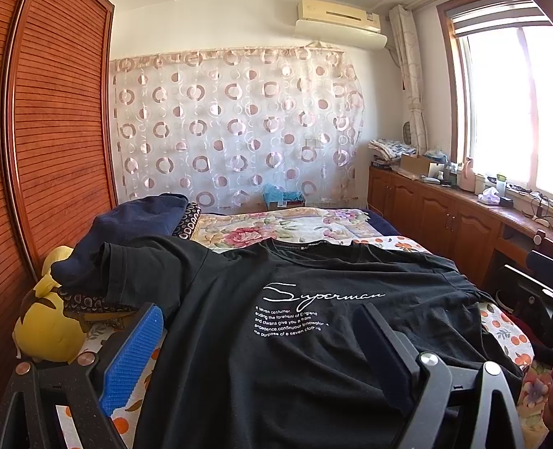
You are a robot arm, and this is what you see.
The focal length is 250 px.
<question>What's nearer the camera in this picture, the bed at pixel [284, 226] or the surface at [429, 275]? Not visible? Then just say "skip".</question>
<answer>surface at [429, 275]</answer>
